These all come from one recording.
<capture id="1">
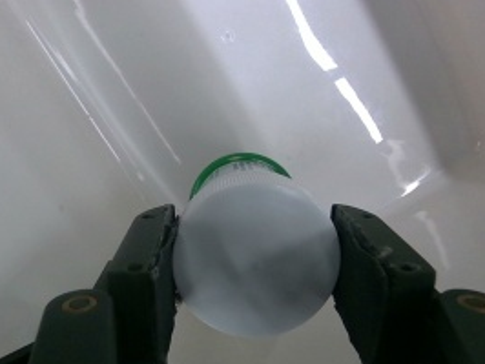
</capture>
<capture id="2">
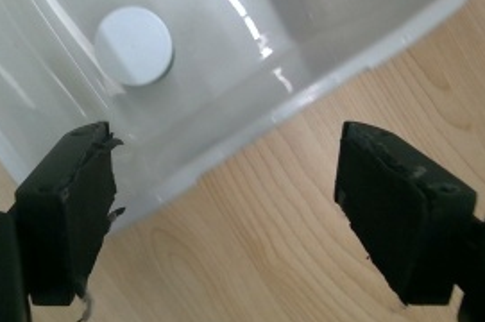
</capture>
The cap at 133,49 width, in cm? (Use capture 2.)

4.0 centimetres

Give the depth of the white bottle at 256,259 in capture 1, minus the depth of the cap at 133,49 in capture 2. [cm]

-11.5 centimetres

